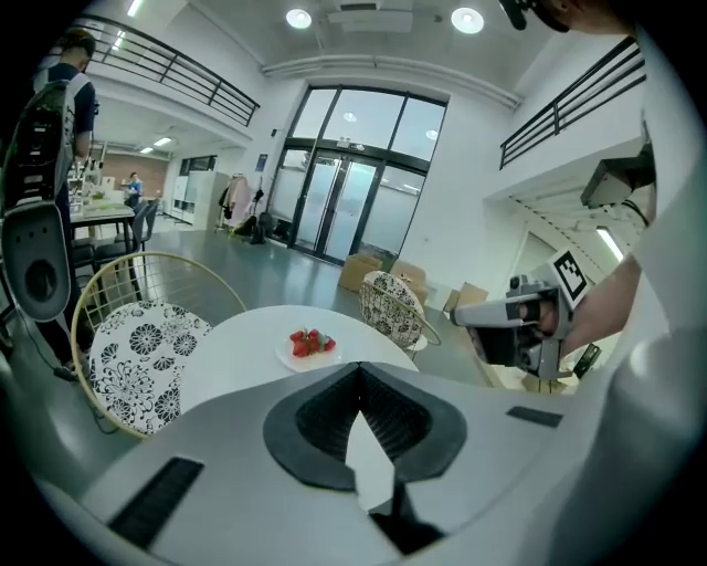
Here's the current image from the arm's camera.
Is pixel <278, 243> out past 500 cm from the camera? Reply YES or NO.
NO.
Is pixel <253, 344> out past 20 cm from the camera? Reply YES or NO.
YES.
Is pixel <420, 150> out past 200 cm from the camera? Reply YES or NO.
YES.
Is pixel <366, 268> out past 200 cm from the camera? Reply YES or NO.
YES.
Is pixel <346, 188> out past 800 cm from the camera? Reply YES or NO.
NO.
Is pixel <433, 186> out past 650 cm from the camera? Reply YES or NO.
NO.
